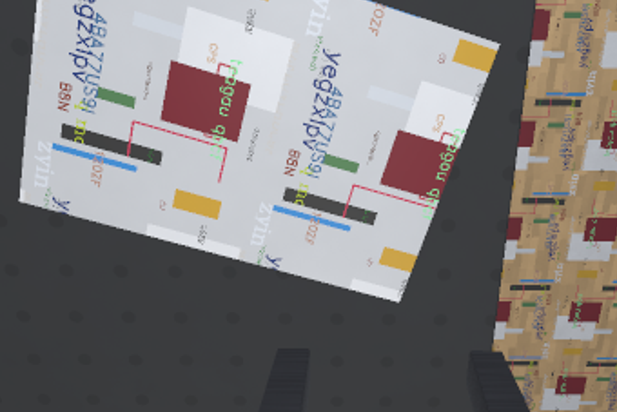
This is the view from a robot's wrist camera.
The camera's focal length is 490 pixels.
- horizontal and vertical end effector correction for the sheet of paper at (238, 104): Left 9.2 cm / up 2.7 cm
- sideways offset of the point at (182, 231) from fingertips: Left 14.2 cm
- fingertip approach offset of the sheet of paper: 23.0 cm
